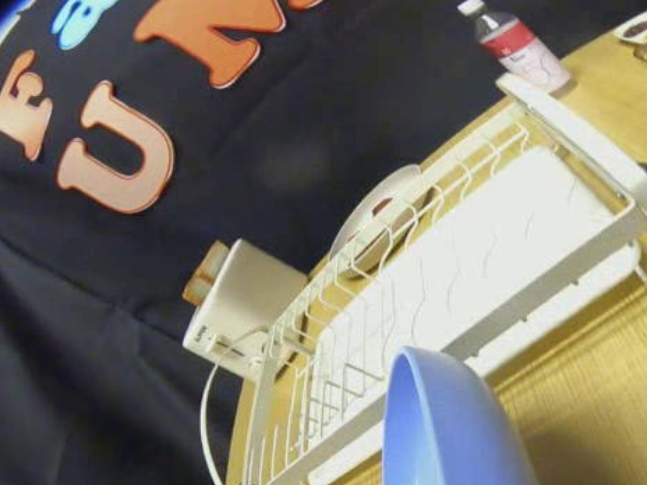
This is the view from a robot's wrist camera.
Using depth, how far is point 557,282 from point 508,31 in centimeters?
39.8 centimetres.
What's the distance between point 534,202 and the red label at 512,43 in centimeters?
23.5 centimetres.
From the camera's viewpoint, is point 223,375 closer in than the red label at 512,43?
No.
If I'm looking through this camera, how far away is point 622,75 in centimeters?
45.1 centimetres.
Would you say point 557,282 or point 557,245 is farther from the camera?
Point 557,245.
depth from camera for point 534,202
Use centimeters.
37.7 centimetres.
